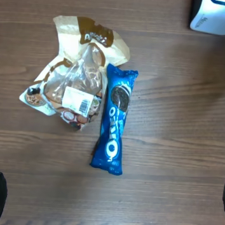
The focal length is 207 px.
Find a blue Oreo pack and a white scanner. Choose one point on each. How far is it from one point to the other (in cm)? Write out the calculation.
Blue Oreo pack: at (114, 120), depth ~ 36.0 cm
White scanner: at (220, 11), depth ~ 36.9 cm
Offset in the image plane ~ 27.3 cm
Depth offset = 36.9 - 36.0 = 0.9 cm
Straight-line distance = sqrt(offset in the image plane**2 + depth offset**2) = sqrt(27.3**2 + 0.9**2) = 27.3 cm
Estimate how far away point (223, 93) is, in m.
0.42
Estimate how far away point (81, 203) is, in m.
0.39
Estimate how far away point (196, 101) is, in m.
0.42
